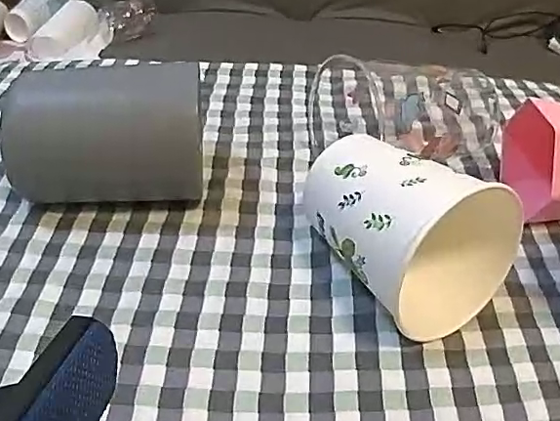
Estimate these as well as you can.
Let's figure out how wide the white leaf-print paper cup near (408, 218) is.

60 mm

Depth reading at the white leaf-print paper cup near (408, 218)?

223 mm

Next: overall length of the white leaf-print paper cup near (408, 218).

97 mm

